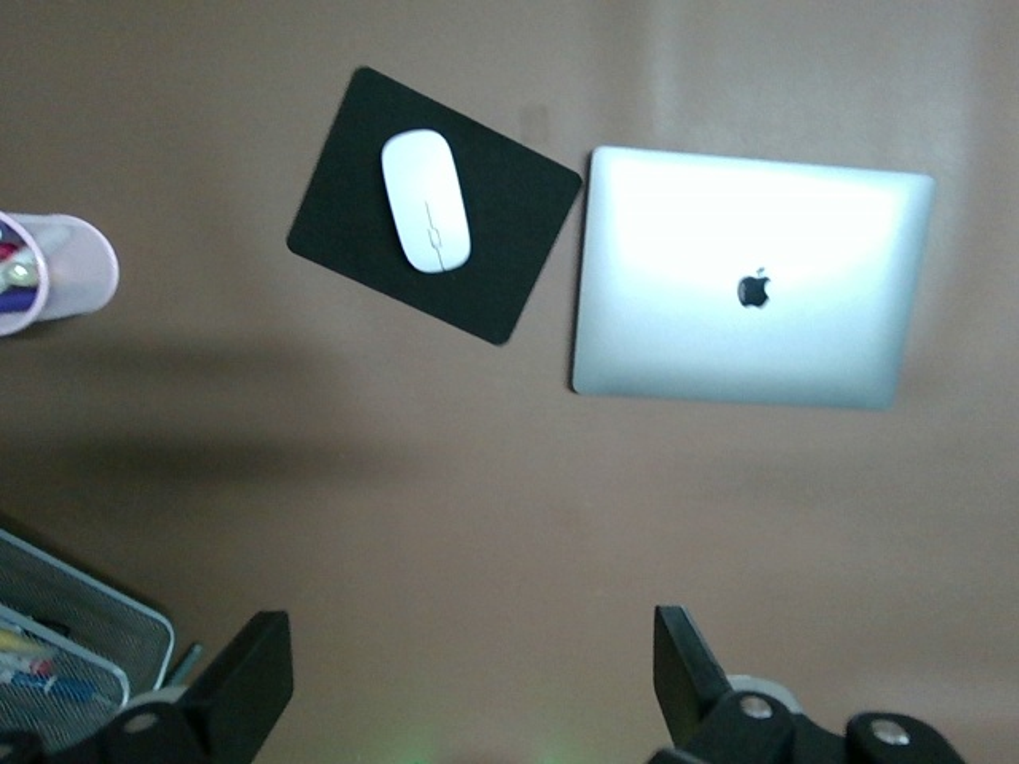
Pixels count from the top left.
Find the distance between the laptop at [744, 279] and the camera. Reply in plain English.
As far as I can tell, the laptop at [744, 279] is 54 cm from the camera.
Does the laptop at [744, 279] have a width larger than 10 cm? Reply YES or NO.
YES
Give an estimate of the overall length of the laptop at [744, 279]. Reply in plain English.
The estimate for the length of the laptop at [744, 279] is 30 cm.
